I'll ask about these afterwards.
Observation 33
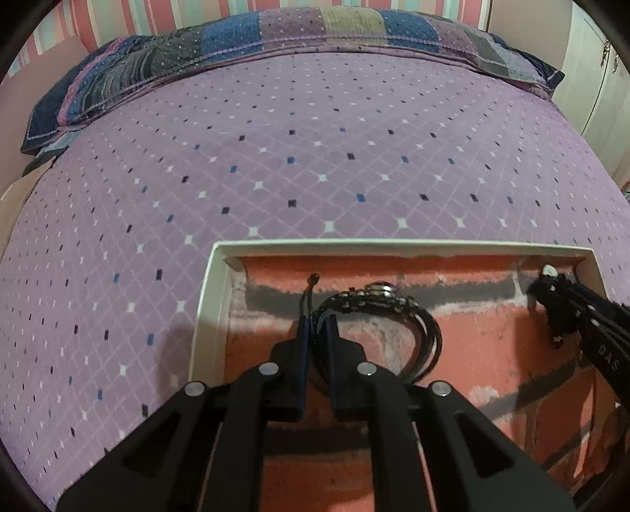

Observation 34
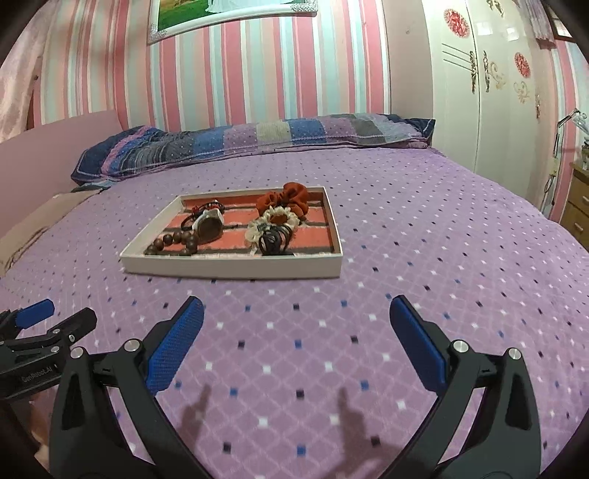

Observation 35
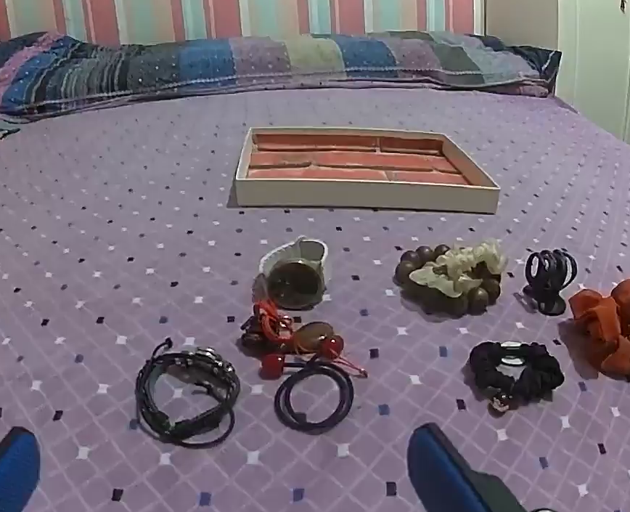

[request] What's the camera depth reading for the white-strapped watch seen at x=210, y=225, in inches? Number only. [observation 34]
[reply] 13.9
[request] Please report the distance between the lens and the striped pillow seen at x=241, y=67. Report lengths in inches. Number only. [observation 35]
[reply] 48.2
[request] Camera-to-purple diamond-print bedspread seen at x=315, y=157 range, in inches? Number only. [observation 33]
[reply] 8.0
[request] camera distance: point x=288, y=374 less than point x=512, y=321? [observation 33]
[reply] Yes.
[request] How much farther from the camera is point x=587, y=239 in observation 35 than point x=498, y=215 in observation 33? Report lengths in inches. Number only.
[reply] 12.3
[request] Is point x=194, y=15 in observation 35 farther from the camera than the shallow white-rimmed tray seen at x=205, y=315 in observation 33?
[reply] Yes.
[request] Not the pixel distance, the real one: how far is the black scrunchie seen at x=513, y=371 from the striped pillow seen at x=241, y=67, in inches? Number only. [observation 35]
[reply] 46.4
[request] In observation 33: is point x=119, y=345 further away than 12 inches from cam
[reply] No.
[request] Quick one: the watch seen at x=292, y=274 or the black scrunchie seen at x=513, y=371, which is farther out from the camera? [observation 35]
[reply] watch
